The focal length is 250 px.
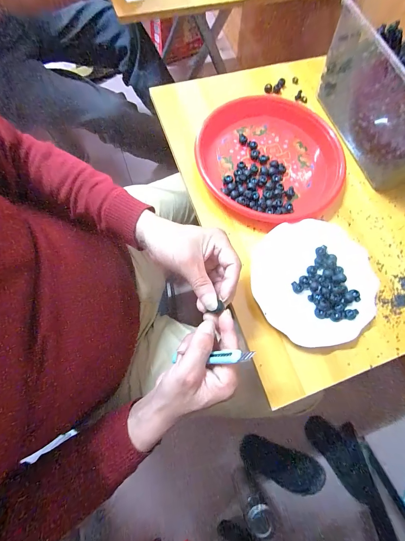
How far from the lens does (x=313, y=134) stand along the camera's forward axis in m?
0.45

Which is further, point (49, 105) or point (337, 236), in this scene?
point (49, 105)

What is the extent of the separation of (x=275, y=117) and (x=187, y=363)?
465 mm

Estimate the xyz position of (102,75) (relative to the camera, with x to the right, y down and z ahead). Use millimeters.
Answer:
(-341, -661, 834)

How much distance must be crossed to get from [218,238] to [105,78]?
0.90 meters

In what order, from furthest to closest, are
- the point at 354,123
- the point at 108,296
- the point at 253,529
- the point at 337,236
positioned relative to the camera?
the point at 253,529, the point at 354,123, the point at 337,236, the point at 108,296

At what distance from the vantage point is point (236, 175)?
41.5cm

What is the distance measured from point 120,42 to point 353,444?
4.519 feet

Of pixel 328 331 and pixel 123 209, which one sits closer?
pixel 123 209

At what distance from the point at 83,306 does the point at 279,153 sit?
1.371 ft

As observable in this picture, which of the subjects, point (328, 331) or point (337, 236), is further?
point (337, 236)

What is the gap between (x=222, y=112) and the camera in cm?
45.5

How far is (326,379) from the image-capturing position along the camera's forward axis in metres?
0.34

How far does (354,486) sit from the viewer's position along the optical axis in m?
0.62

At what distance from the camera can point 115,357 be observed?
1.116 feet

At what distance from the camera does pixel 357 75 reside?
0.46 m

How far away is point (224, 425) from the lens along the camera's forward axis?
0.84 meters

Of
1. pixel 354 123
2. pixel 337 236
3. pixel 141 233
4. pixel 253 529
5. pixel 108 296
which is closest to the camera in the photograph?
pixel 141 233

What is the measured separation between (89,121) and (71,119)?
0.137ft

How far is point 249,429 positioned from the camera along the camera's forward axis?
811 millimetres

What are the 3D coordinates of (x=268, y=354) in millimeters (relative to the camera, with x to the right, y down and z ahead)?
(93, 119, 348)

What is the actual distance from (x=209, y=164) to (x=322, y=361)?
1.185 ft

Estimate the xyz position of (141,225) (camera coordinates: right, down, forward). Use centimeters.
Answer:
(-7.3, -5.3, 29.1)
